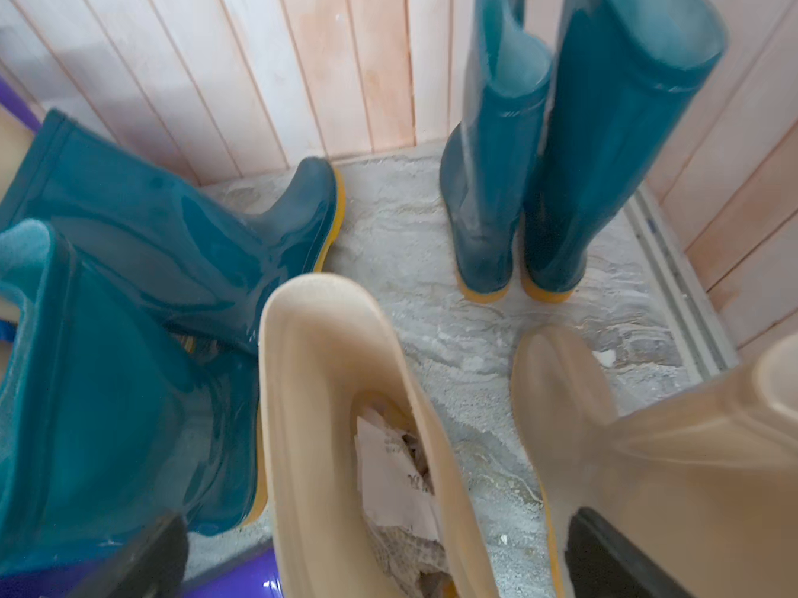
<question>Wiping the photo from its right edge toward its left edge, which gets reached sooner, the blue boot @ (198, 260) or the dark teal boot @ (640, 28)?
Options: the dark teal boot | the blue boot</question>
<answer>the dark teal boot</answer>
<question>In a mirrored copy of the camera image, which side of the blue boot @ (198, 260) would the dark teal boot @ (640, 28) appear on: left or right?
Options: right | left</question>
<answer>left</answer>
